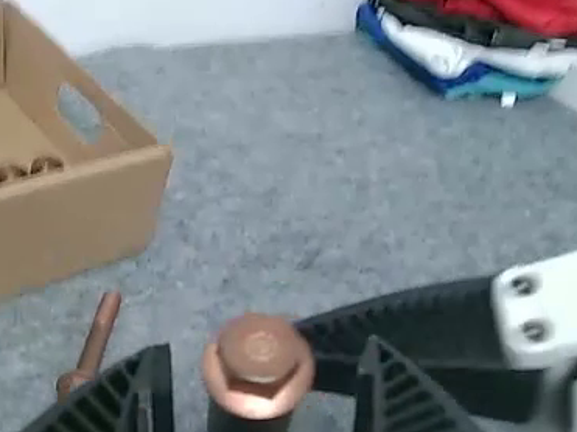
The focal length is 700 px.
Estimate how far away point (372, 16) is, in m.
0.696
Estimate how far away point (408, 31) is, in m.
0.656
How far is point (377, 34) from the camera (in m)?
0.692
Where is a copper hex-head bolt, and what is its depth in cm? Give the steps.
Location: (258, 364)
Endpoints: (221, 331), (297, 407)
Apparent span = √((297 - 221)² + (407 - 331)²) = 107 px
Real span ≈ 2.1 cm
Distance from the camera = focal length × real span / apparent span = 700 × 2.1 / 107 = 13.7 cm
